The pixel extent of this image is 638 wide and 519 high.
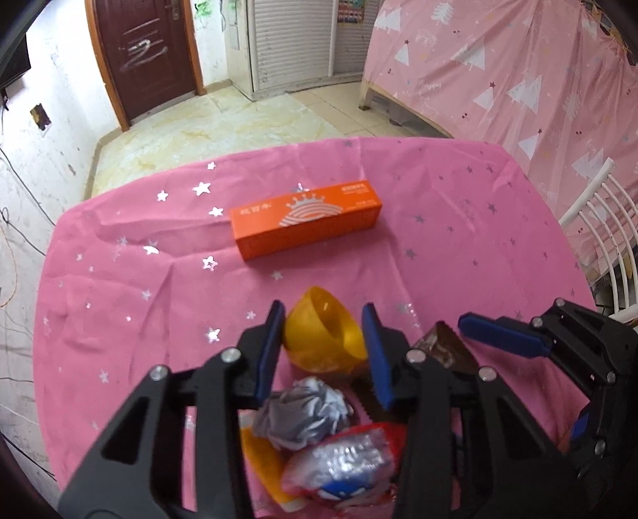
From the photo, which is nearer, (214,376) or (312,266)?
(214,376)

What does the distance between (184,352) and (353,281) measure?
0.109 metres

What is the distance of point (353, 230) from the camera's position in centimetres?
16.2

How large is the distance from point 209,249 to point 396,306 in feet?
0.405

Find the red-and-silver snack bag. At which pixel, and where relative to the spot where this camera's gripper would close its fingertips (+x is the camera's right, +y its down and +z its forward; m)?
(342,463), offset (0.008, 0.046, -0.063)

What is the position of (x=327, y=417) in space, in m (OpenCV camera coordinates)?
(0.002, 0.067, 0.083)

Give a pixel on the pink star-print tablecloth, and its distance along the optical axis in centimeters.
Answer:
(119, 303), 12.4 centimeters

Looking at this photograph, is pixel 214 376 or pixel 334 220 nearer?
pixel 214 376

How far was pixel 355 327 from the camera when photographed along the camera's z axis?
0.116 metres

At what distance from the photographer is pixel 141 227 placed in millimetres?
154

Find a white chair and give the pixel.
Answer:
(598, 223)

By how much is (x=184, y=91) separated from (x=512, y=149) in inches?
105.10

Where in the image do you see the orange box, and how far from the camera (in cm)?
[306, 223], 13.9 cm

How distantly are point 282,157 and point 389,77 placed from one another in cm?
164.5

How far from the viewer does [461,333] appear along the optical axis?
13.0 cm

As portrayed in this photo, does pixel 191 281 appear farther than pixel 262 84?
No

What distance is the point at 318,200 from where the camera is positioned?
146 millimetres

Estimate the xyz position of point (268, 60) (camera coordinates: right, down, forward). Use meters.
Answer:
(-0.423, -1.502, 1.464)

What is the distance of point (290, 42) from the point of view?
1404 mm

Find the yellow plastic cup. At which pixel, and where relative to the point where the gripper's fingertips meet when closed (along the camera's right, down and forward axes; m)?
(324, 339), offset (0.001, 0.000, -0.038)

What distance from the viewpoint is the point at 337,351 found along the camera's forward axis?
95 millimetres

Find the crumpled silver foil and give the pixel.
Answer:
(307, 411)

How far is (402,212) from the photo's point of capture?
17.6 cm
